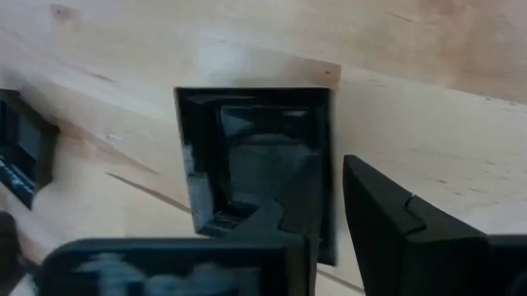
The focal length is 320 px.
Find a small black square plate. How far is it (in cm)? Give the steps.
Pixel: (27, 135)
Edge pixels: (27, 105), (27, 206)
Size in the image = 206 - 105 = 101 px
Physical size ≈ 6.3 cm
Depth = focal length · physical size / size in the image = 320 · 6.3 / 101 = 20.0 cm
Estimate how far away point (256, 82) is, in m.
0.126
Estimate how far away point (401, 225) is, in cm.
6.2
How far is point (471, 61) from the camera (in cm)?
9.4
